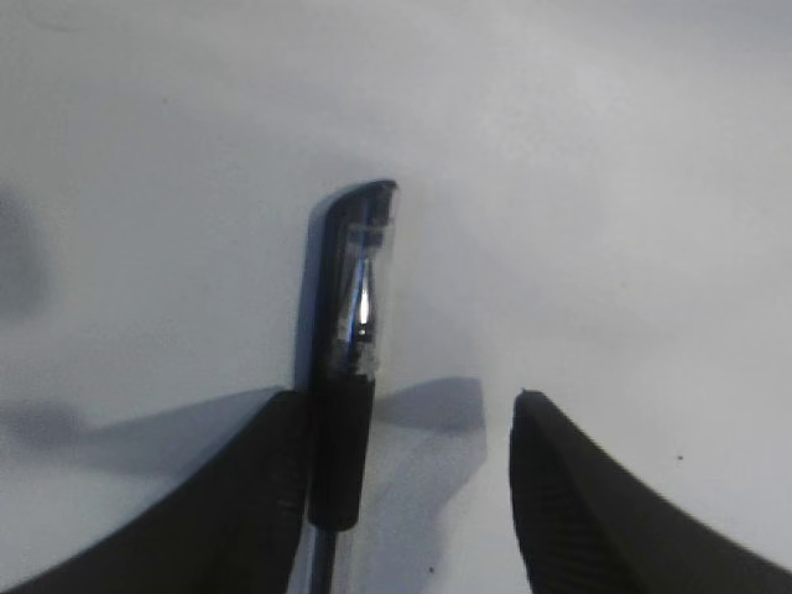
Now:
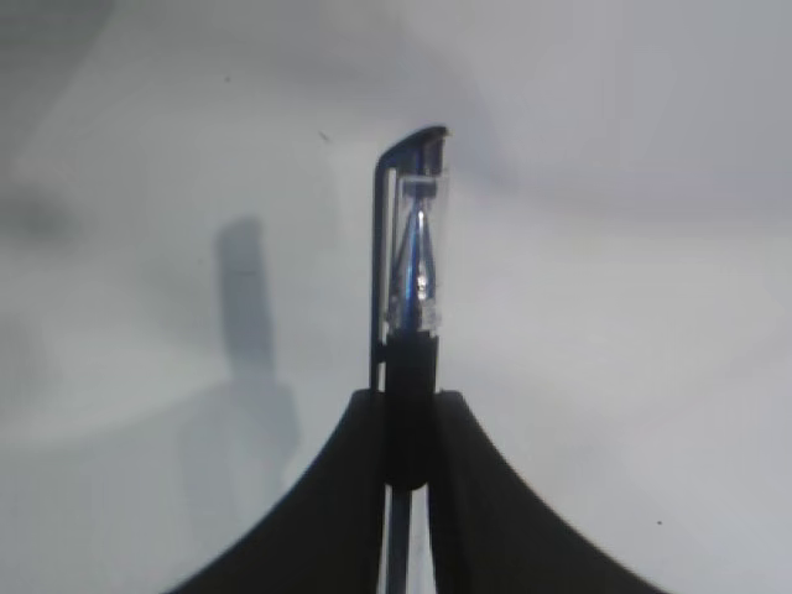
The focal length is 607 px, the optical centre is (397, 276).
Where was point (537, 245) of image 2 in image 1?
[569, 20]
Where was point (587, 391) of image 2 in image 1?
[612, 264]
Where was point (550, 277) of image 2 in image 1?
[581, 78]
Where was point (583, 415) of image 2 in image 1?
[602, 299]
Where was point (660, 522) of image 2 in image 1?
[681, 451]
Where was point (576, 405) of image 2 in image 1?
[593, 284]
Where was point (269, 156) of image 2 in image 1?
out of view
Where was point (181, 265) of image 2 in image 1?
out of view
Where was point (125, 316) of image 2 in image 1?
out of view
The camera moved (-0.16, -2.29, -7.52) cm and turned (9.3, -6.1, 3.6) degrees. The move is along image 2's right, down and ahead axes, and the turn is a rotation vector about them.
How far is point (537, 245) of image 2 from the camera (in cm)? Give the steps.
In image 1: (569, 20)
Lens distortion: small
With the camera's turn undone = (569, 20) rotated by (-9.3, 6.1, -3.6) degrees = (616, 111)
Shift in y = 111 - 245 = -134 px
Pixels from centre = 111 - 276 = -165 px
Depth = (focal length * move down - pixels from centre * move ahead) / shift = (607 * (-2.29) - (-165) * (-7.52)) / (-134) = (-1390.03 - 1240.8) / (-134) = -2630.83 / (-134) = 19.6 cm
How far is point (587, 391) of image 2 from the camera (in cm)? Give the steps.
In image 1: (612, 264)
Lens distortion: small
With the camera's turn undone = (612, 264) rotated by (-9.3, 6.1, -3.6) degrees = (692, 348)
Shift in x = 692 - 587 = 105 px
Pixels from centre = 692 - 397 = 295 px
Depth = (focal length * move right - pixels from centre * move ahead) / shift = (607 * (-0.16) - 295 * (-7.52)) / 105 = (-97.12 - (-2218.4)) / 105 = 2121.28 / 105 = 20.2 cm
